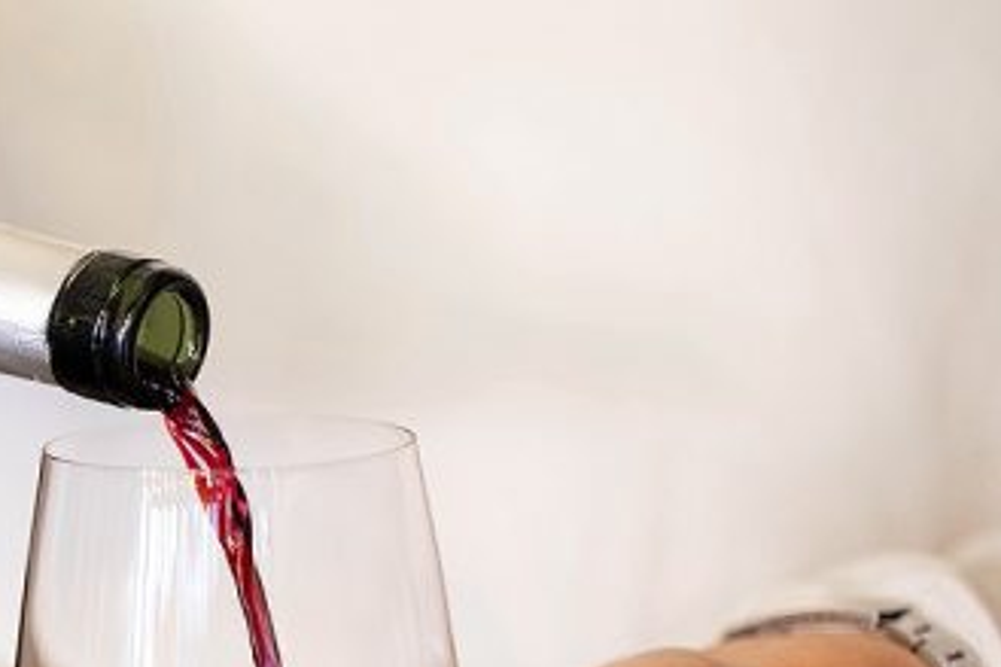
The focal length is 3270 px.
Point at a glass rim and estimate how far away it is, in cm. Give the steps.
Location: (238, 437)
Endpoints: (44, 452), (415, 437)
Apparent size = √((415 - 44)² + (452 - 437)²) = 371 px
Real size ≈ 7.1 cm
Depth = focal length · real size / apparent size = 3270 · 7.1 / 371 = 62.6 cm
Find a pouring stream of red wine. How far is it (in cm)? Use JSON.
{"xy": [257, 610], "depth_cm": 59.0}
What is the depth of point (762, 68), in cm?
71.6
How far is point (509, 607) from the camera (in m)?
0.756
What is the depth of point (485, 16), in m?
0.736
